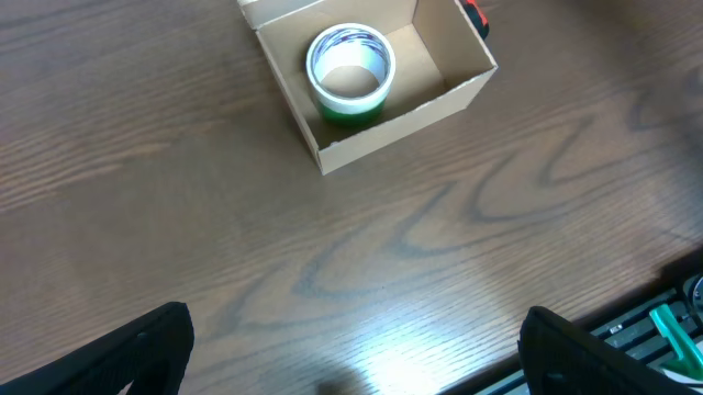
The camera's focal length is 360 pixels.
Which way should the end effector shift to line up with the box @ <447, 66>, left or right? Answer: Easy: right.
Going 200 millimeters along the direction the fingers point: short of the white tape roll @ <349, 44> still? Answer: Yes
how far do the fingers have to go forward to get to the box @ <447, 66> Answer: Roughly 37.0 centimeters ahead of the tips.
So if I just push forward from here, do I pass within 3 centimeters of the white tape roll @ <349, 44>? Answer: No
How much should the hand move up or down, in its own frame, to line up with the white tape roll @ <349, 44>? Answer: It's 5.2 centimeters up.
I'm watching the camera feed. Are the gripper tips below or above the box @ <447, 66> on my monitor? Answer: In the photo, the gripper tips are below the box @ <447, 66>.
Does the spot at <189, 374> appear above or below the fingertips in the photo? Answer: In the photo, the spot at <189, 374> is below the fingertips.
